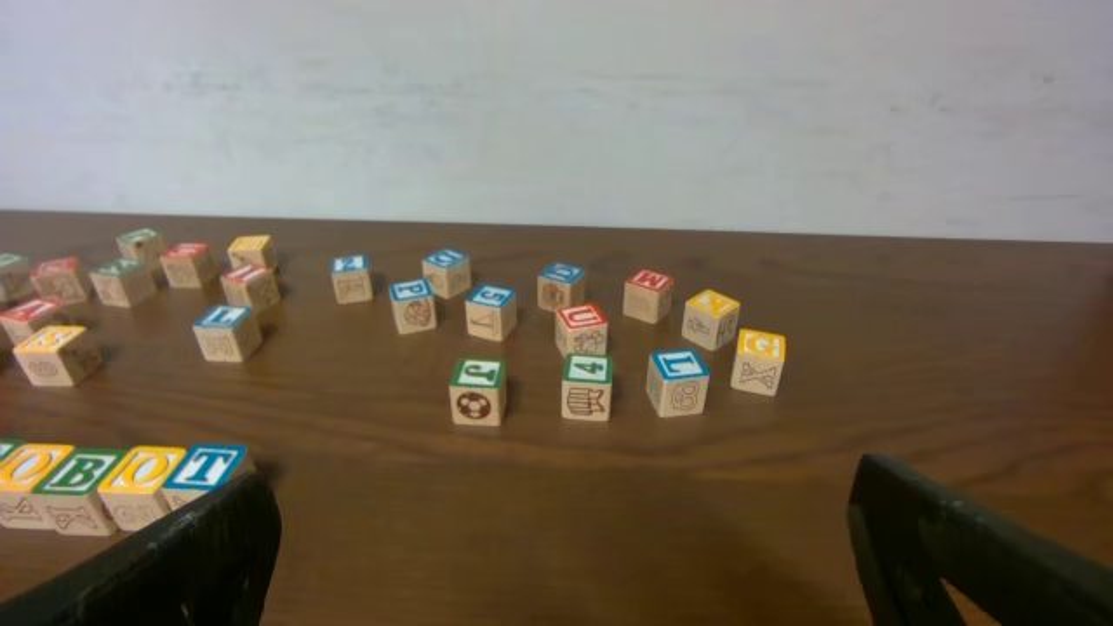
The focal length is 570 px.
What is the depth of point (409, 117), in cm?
58.0
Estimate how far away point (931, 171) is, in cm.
58.1
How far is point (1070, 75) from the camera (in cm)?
53.0
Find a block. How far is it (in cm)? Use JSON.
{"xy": [679, 376], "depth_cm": 34.7}
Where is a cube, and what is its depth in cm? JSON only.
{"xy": [493, 303], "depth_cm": 42.1}
